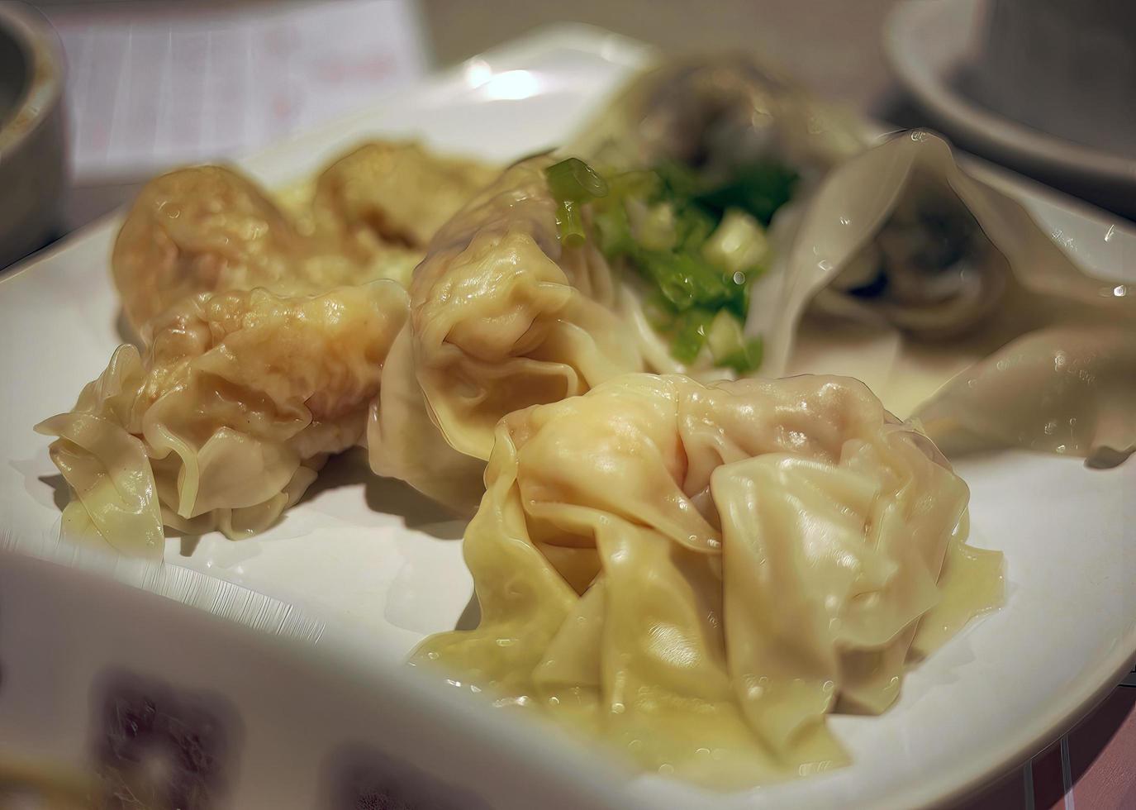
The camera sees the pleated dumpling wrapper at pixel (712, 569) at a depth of 161 millimeters.
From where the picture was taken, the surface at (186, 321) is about 179 millimeters away.
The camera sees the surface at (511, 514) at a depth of 164 millimeters.
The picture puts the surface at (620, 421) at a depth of 166 millimeters.
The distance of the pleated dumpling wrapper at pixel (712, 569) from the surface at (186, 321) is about 66 millimeters.
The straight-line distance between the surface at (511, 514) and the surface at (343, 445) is 29 millimeters.
